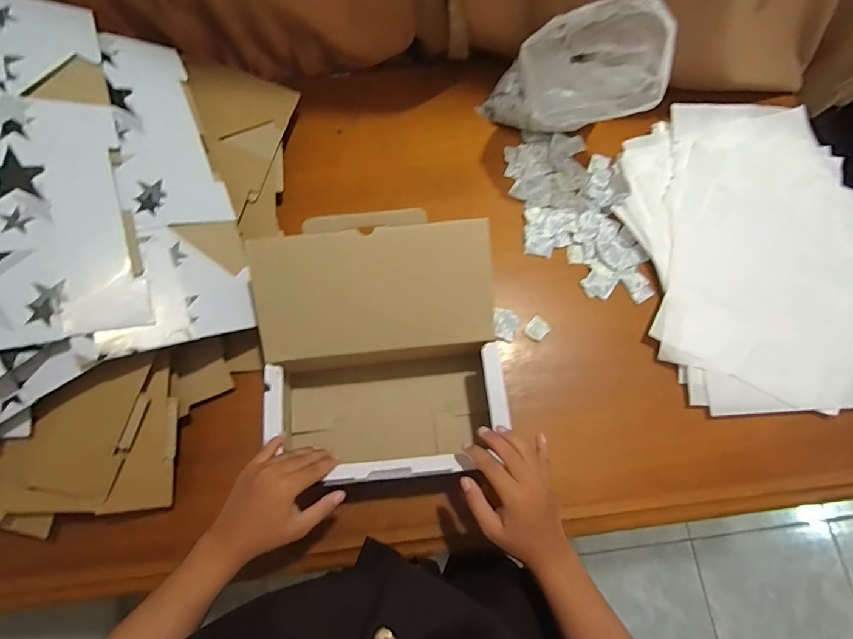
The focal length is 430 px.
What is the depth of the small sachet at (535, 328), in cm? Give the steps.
Edge pixels: (545, 320), (528, 338)
Physical size ~ 3.6 cm
Size in pixels = sqrt((545 - 528)**2 + (338 - 320)**2) = 25 px
Distance = focal length * physical size / size in pixels = 430 * 3.6 / 25 = 61.9 cm
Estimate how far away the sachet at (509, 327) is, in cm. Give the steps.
Edge pixels: (507, 309), (507, 343)
Physical size ~ 4.9 cm
Size in pixels = 343 - 309 = 34 px
Distance = focal length * physical size / size in pixels = 430 * 4.9 / 34 = 62.0 cm
